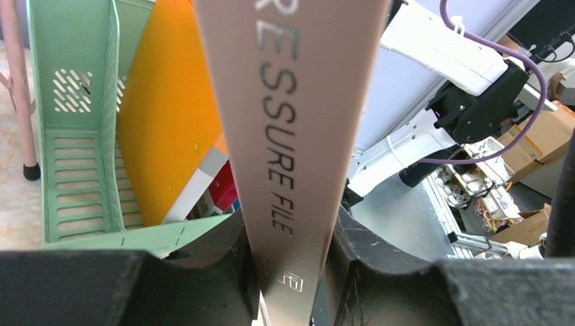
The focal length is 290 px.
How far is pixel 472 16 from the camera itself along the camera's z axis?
674 millimetres

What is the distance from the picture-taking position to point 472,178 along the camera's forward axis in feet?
9.289

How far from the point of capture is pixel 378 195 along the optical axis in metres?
0.855

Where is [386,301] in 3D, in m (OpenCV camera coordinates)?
(0.015, 0.022, 0.047)

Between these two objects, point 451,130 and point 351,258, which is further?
point 451,130

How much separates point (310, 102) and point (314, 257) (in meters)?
0.054

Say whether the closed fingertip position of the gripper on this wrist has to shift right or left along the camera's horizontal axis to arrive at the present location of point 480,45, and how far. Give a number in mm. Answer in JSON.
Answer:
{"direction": "right", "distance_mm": 245}

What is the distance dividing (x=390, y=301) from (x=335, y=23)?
43mm

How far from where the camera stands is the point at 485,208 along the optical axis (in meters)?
2.913

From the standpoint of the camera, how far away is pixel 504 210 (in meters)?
2.845

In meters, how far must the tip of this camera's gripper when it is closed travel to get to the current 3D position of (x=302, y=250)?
0.061

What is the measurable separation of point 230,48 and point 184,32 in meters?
0.374

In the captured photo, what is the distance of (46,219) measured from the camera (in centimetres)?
38.8

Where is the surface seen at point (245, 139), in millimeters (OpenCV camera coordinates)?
(-10, -5, 64)

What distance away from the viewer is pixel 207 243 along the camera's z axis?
3.26 inches

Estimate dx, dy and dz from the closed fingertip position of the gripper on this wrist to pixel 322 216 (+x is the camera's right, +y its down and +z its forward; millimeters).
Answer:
(8, -6, -74)

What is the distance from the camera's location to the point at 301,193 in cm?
7.2

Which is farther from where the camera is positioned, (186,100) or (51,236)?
(51,236)

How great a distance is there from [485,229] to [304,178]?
130.90 inches

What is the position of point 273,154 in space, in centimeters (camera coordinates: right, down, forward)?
(-0.4, -0.2, 6.5)

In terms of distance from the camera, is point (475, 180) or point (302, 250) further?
point (475, 180)

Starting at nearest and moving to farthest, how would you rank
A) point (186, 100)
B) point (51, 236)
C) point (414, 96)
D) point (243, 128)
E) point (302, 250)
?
point (243, 128) → point (302, 250) → point (186, 100) → point (51, 236) → point (414, 96)

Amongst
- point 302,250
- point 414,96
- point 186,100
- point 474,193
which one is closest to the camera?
point 302,250

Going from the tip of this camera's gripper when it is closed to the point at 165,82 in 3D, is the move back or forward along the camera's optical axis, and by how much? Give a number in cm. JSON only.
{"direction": "forward", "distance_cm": 25.7}

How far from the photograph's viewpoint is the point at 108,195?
481 millimetres

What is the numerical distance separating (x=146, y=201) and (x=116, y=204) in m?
0.060

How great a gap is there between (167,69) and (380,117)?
25.60 inches
